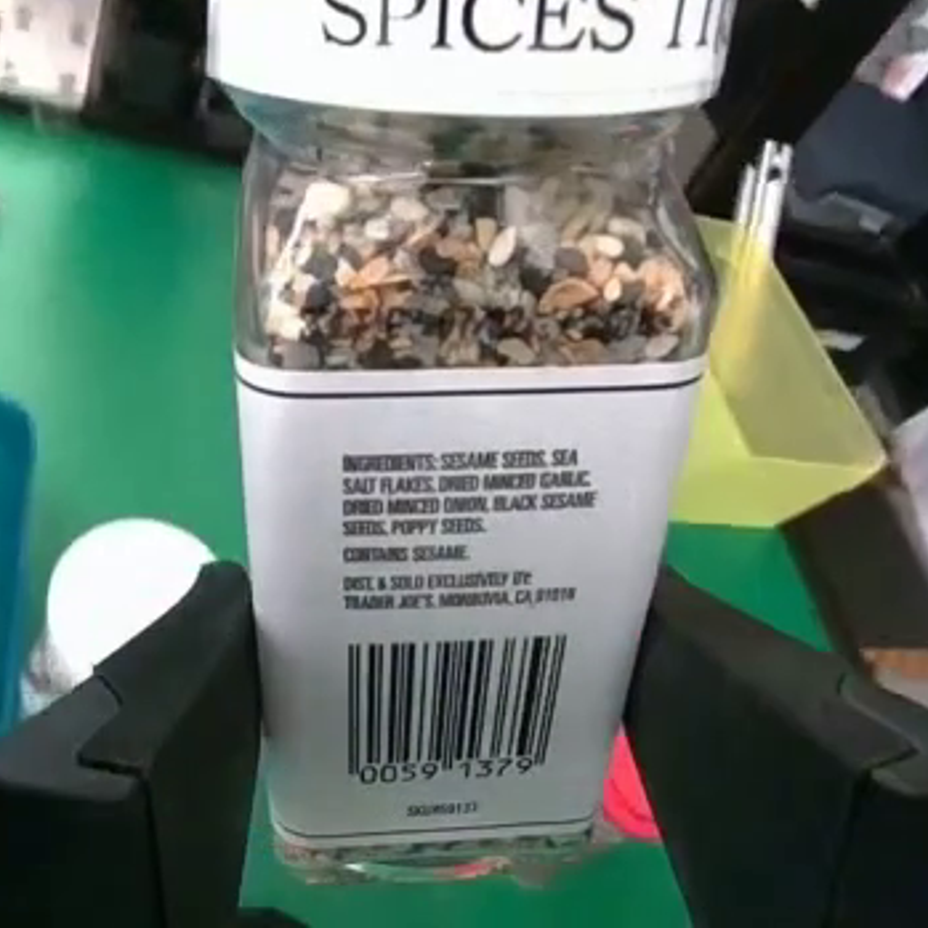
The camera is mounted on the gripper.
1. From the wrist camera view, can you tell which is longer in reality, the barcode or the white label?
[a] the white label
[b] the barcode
a
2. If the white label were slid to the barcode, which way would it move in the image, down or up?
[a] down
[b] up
a
